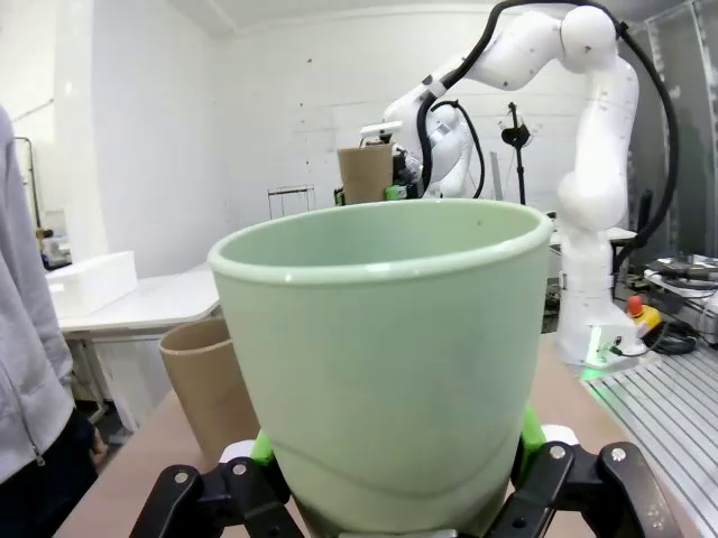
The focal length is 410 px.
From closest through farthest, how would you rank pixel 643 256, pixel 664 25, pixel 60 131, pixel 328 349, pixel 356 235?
pixel 328 349 → pixel 356 235 → pixel 60 131 → pixel 664 25 → pixel 643 256

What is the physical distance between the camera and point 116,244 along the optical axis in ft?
5.805

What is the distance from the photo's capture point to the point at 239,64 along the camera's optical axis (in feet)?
10.273

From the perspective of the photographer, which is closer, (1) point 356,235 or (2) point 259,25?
(1) point 356,235

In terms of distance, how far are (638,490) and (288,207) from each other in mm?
2261

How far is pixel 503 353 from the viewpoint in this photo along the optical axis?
0.229ft

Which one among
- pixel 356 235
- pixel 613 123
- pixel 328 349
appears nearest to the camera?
pixel 328 349

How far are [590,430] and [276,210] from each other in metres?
2.060

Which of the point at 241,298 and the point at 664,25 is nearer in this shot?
the point at 241,298

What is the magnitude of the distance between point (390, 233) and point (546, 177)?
12.556 ft

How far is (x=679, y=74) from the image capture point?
7.385 feet

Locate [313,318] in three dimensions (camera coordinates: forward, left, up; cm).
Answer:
(6.2, 0.7, -0.6)

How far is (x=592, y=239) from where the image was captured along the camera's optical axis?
707mm

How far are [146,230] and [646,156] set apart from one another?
3.878m

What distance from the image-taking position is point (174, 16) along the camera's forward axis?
7.350 feet

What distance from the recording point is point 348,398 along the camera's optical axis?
67mm

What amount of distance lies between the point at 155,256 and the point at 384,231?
2.345 m

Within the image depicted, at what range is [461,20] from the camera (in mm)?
3125

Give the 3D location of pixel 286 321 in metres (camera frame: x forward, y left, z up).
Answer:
(0.065, 0.012, -0.007)

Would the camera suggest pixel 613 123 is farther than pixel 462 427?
Yes

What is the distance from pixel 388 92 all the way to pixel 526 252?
141.44 inches

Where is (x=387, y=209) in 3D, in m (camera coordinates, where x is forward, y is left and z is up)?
(0.131, -0.008, 0.022)

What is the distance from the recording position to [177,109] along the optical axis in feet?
7.999
